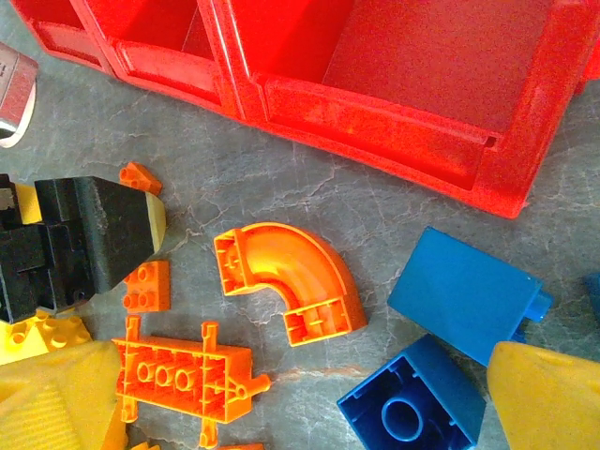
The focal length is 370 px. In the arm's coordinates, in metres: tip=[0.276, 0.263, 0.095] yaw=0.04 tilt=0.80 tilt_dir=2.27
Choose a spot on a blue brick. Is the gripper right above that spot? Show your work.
Blue brick: at (413, 413)
Going straight down, the gripper lands at: (402, 325)
Gap right in the picture ~ 0.013 m
Gap up in the picture ~ -0.026 m
Picture right, in the arm's axes = (cos(yaw), sin(yaw)) = (cos(0.04), sin(0.04)) = (0.999, 0.040)
Picture up, in the arm's axes = (-sin(yaw), cos(yaw)) = (-0.040, 0.999)
Move = gap right * picture right + gap up * picture up = 0.013 * (0.999, 0.040) + (-0.026) * (-0.040, 0.999) = (0.014, -0.025) m
Goal = tip + move = (0.276, 0.263) + (0.014, -0.025) = (0.290, 0.238) m
Distance to move = sqrt(0.014**2 + (-0.025)**2) = 0.029 m
Lined up (within 0.02 m)? 0.029 >= 0.02, so no
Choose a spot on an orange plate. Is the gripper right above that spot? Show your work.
Orange plate: at (187, 374)
Going straight down, the gripper lands at: (402, 325)
Gap right in the picture ~ -0.106 m
Gap up in the picture ~ -0.030 m
Picture right, in the arm's axes = (cos(yaw), sin(yaw)) = (cos(0.04), sin(0.04)) = (0.999, 0.040)
Picture up, in the arm's axes = (-sin(yaw), cos(yaw)) = (-0.040, 0.999)
Move = gap right * picture right + gap up * picture up = -0.106 * (0.999, 0.040) + (-0.030) * (-0.040, 0.999) = (-0.105, -0.034) m
Goal = tip + move = (0.276, 0.263) + (-0.105, -0.034) = (0.171, 0.229) m
Distance to move = sqrt((-0.105)**2 + (-0.034)**2) = 0.110 m
Lined up (within 0.02 m)? 0.110 >= 0.02, so no
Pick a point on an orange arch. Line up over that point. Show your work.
Orange arch: at (285, 281)
Going straight down, the gripper lands at: (402, 325)
Gap right in the picture ~ -0.052 m
Gap up in the picture ~ 0.018 m
Picture right, in the arm's axes = (cos(yaw), sin(yaw)) = (cos(0.04), sin(0.04)) = (0.999, 0.040)
Picture up, in the arm's axes = (-sin(yaw), cos(yaw)) = (-0.040, 0.999)
Move = gap right * picture right + gap up * picture up = -0.052 * (0.999, 0.040) + 0.018 * (-0.040, 0.999) = (-0.053, 0.016) m
Goal = tip + move = (0.276, 0.263) + (-0.053, 0.016) = (0.223, 0.279) m
Distance to move = sqrt((-0.053)**2 + 0.016**2) = 0.055 m
Already lined up (within 0.02 m)? 0.055 >= 0.02, so no
